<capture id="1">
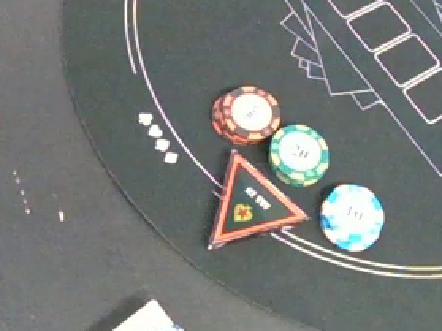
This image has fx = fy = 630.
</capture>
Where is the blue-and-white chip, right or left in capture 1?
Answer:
right
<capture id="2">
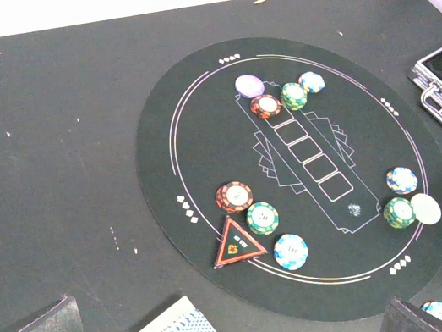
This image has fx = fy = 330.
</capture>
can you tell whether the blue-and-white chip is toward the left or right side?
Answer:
right
